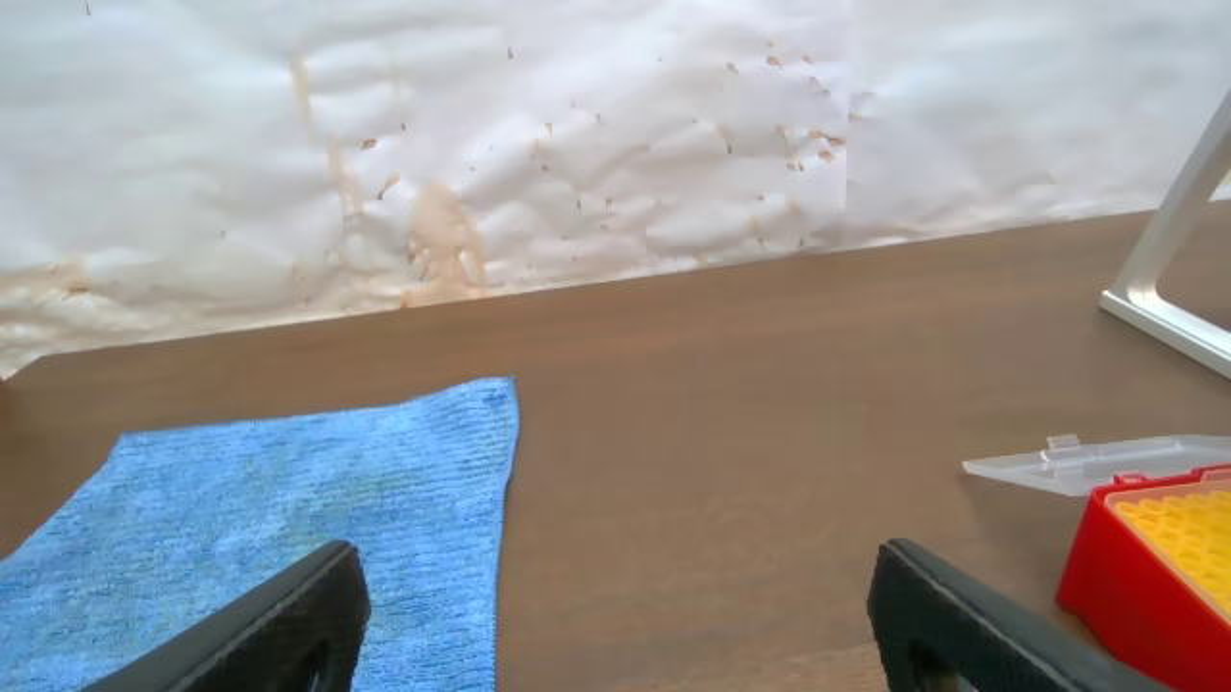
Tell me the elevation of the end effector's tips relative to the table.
16.6 cm
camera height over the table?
24.4 cm
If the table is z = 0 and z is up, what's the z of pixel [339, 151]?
14.8 cm
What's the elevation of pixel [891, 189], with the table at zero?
5.2 cm
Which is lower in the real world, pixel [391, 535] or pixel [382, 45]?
Pixel [391, 535]
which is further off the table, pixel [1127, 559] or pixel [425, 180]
Pixel [425, 180]
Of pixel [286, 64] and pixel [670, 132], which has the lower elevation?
Pixel [670, 132]
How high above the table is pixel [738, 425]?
0.0 cm
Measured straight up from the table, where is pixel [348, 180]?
12.3 cm
